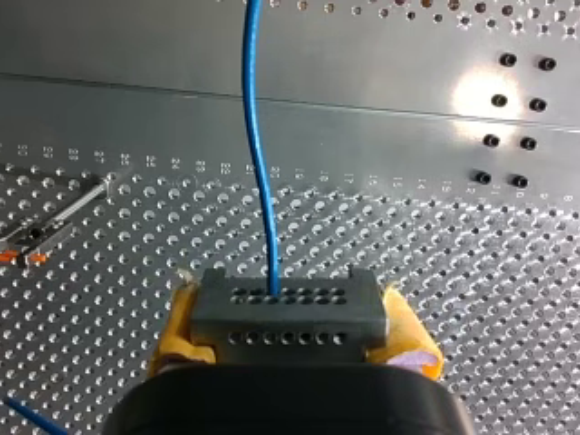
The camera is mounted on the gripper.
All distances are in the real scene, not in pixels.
How far do you reckon the spot at pixel column 359, row 104 is from the spot at pixel column 550, row 241? Answer: Roughly 19.9 cm
If you measured straight from the spot at pixel column 461, row 107 to the spot at pixel column 568, row 367 with a ruler, what would you get? Answer: Roughly 26.0 cm
Could you estimate how far the spot at pixel column 550, row 241 is from the camera? Answer: Roughly 46.0 cm
What is the depth value of the spot at pixel column 461, row 107? Answer: Roughly 42.6 cm
What's the camera depth reading for the spot at pixel column 359, row 104? Answer: Roughly 42.3 cm
What's the depth of the spot at pixel column 272, row 60 in this frame? Answer: Roughly 41.2 cm
Depth estimate for the spot at pixel column 115, row 113, please. Answer: Roughly 42.1 cm
depth of the spot at pixel column 78, row 231 Answer: Roughly 44.9 cm
